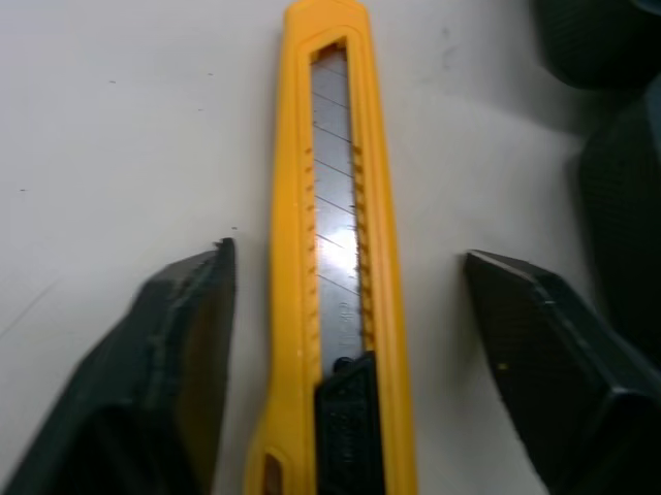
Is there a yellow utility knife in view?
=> yep
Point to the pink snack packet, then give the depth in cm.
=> not in frame
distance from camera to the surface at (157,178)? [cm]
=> 10.2
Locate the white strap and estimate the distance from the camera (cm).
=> not in the image
